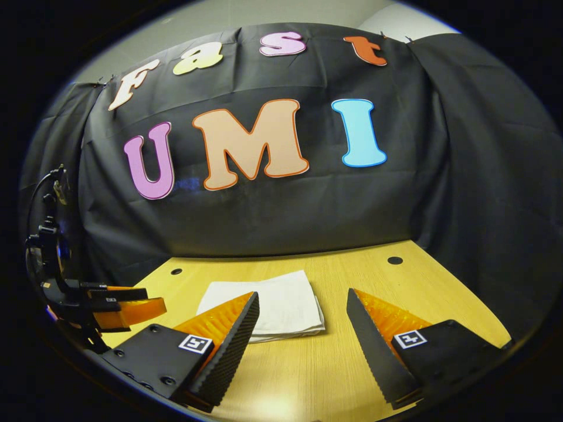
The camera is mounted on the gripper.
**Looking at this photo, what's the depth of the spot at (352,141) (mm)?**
About 569 mm.

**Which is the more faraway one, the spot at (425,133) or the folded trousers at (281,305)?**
I'd go with the spot at (425,133).

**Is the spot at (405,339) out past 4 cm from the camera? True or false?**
true

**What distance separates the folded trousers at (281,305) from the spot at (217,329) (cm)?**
roughly 35.9 cm

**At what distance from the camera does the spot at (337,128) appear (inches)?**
Roughly 22.1 in from the viewpoint.

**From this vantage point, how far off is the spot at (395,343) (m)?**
0.056 m, roughly.

